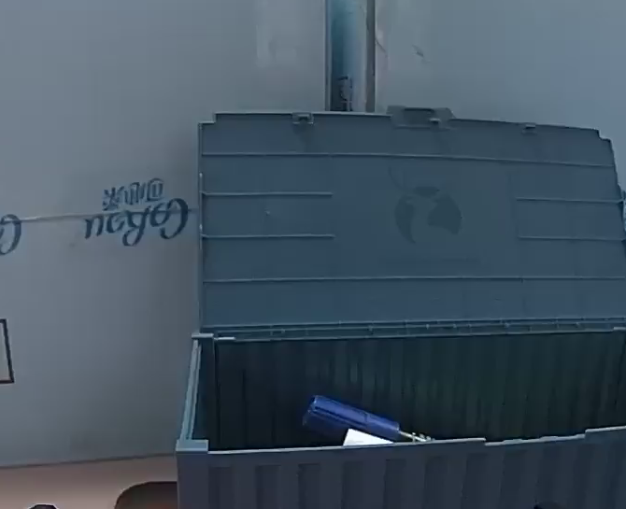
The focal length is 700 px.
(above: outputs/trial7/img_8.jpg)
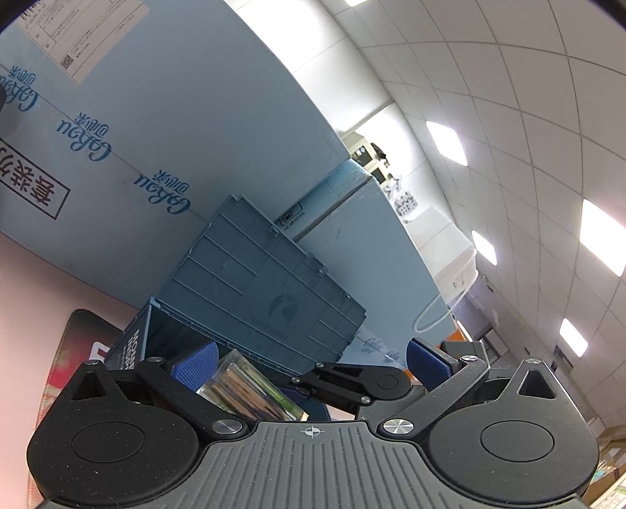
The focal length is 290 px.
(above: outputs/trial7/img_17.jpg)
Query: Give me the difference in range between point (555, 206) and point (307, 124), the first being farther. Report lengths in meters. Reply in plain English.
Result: Looks like 1.768 metres.
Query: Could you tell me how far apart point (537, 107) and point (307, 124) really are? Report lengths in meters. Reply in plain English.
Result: Around 2.289 metres, point to point.
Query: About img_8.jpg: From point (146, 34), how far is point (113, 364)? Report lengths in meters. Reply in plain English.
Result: Around 0.171 metres, point to point.
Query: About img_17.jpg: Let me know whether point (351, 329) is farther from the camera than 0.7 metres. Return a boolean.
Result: False
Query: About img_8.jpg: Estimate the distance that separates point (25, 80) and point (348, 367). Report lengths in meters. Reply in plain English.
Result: ~0.209 metres
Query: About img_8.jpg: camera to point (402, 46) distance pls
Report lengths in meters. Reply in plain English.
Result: Roughly 0.335 metres from the viewpoint.
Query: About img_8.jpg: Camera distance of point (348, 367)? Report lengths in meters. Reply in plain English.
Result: It's roughly 0.292 metres from the lens.
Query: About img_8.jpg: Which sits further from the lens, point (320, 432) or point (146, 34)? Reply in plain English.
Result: Looks like point (146, 34).
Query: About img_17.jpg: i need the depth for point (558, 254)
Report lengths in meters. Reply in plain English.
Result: Point (558, 254) sits about 2.377 metres away.
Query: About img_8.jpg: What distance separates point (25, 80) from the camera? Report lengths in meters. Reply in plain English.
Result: It's 0.318 metres away.
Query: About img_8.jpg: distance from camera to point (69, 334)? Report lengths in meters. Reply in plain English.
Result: Depth: 0.348 metres.
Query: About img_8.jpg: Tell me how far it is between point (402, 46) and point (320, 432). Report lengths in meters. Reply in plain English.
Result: approx 0.190 metres
